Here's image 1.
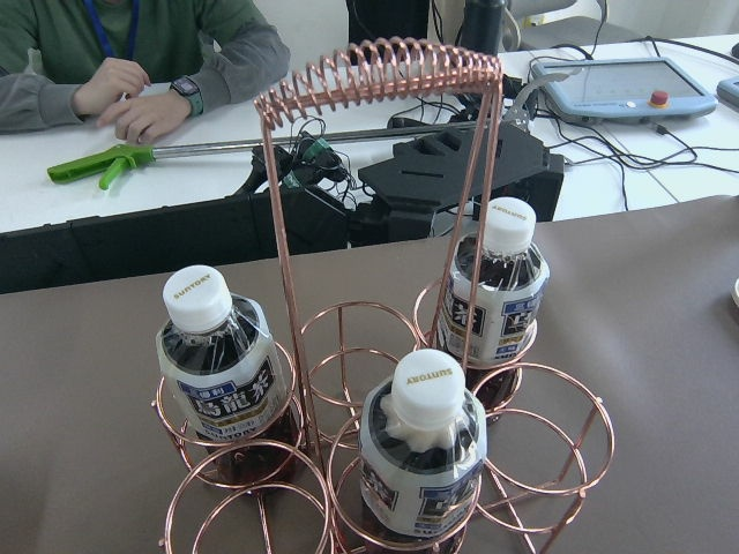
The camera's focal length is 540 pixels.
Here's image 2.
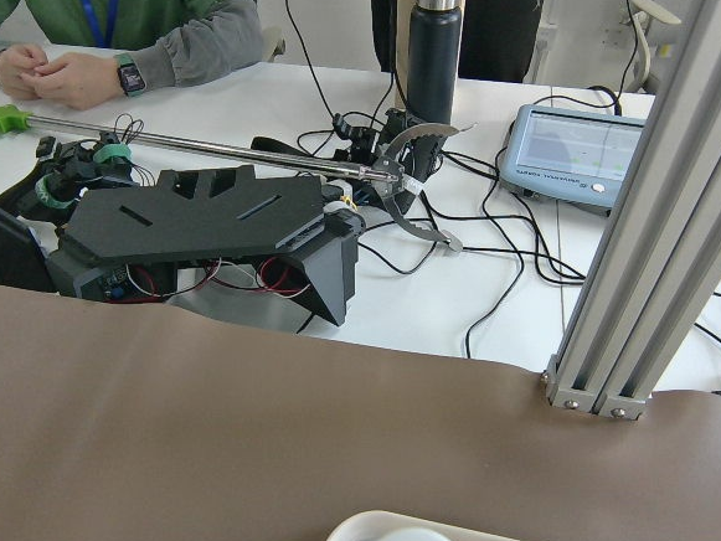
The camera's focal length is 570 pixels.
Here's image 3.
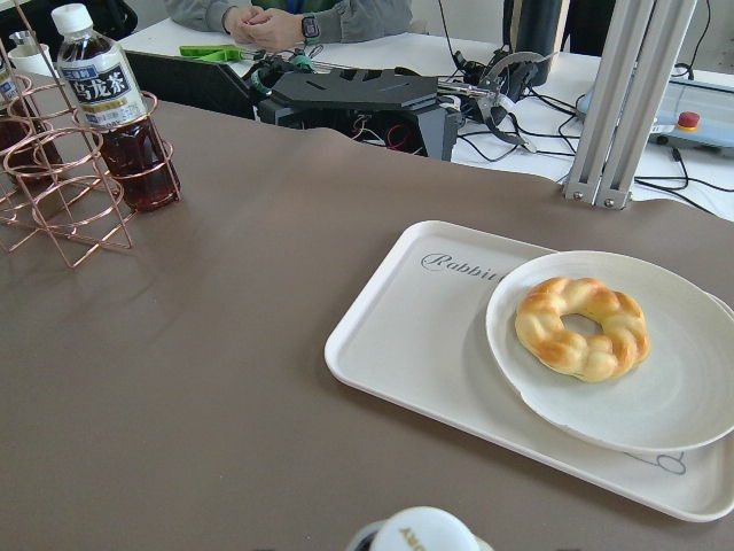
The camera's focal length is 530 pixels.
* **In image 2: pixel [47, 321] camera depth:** 49 cm
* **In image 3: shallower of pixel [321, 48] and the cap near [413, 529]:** the cap near [413, 529]
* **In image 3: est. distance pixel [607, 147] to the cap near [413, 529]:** 50 cm
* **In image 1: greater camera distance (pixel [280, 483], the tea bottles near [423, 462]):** pixel [280, 483]
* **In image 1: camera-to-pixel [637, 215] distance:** 61 cm
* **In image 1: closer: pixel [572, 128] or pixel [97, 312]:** pixel [97, 312]
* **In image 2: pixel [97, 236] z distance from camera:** 53 cm
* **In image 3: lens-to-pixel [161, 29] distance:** 138 cm
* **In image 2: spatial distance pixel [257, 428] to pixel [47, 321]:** 22 cm
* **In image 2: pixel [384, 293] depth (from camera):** 66 cm
